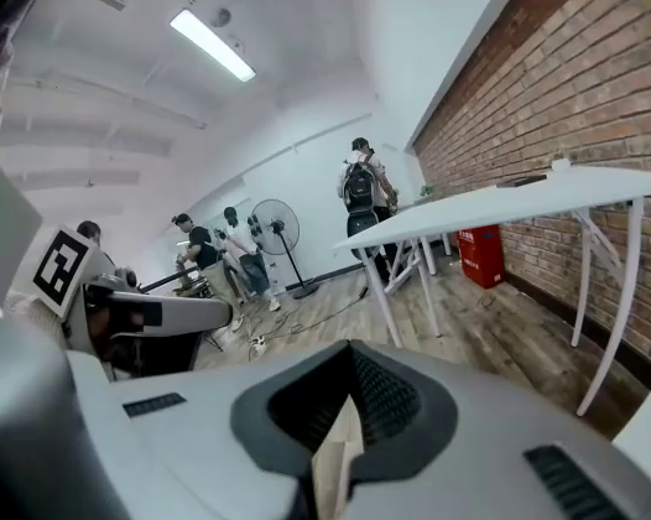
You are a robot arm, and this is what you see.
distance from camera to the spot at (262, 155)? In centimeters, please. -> It's 264.8 centimeters away.
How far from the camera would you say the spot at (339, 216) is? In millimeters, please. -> The depth is 2646 millimeters.
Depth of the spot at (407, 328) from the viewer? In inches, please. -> About 44.1 inches from the camera.
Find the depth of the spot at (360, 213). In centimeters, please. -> It's roughly 164.1 centimeters from the lens.
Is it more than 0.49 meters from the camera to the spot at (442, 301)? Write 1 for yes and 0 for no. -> 1
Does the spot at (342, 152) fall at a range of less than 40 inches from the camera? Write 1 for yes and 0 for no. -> 0
